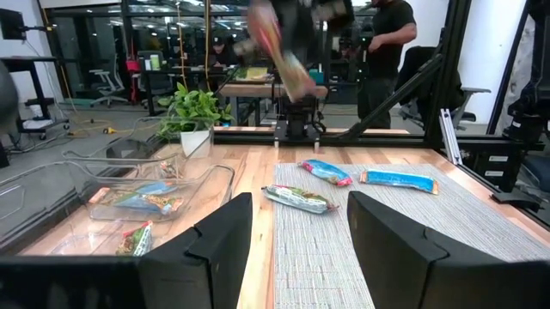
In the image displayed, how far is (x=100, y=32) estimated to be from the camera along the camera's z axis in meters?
4.28

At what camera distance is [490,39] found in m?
3.03

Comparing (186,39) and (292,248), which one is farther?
(186,39)

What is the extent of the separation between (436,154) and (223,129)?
591 mm

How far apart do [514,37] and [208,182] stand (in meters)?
3.54

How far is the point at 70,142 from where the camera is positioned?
3.52 meters

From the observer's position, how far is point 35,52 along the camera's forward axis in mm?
4003

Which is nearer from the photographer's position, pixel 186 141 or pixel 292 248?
pixel 292 248

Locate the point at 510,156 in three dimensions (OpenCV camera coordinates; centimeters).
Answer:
(64.1, -0.2, 75.5)

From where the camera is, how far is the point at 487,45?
10.031ft

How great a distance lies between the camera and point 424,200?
48.0cm

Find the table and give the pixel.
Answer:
[258, 197]

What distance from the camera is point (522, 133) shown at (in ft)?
2.44

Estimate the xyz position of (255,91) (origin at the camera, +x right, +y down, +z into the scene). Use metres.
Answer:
(-0.161, -0.491, 2.075)

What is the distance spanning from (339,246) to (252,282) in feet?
0.42

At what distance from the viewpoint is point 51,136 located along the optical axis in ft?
12.45

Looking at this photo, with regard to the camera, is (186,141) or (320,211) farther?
(186,141)

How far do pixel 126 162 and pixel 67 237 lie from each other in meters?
0.24
